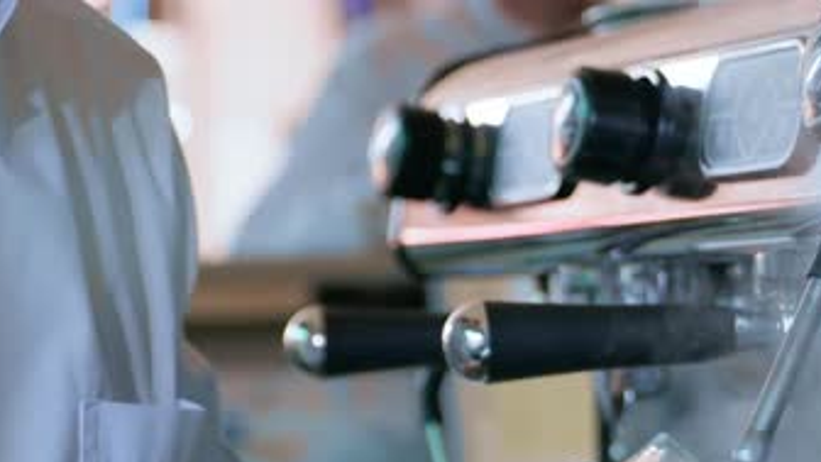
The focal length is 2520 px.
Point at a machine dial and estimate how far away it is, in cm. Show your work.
Location: (626, 133)
Endpoints: (555, 111), (692, 155)
Size in pixels = sqrt((692 - 555)^2 + (155 - 111)^2) = 144 px
Physical size: about 6.8 cm
Depth = focal length * physical size / size in pixels = 2520 * 6.8 / 144 = 119.0 cm
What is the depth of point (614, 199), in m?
1.259
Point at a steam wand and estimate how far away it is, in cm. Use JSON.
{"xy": [817, 309], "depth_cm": 100.3}
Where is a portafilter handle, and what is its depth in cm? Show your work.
Location: (587, 338)
Endpoints: (443, 343), (775, 331)
Size in pixels = sqrt((775 - 443)^2 + (343 - 331)^2) = 332 px
Physical size: about 14.6 cm
Depth = focal length * physical size / size in pixels = 2520 * 14.6 / 332 = 110.8 cm
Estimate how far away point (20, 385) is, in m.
1.243
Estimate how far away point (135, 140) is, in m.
1.367
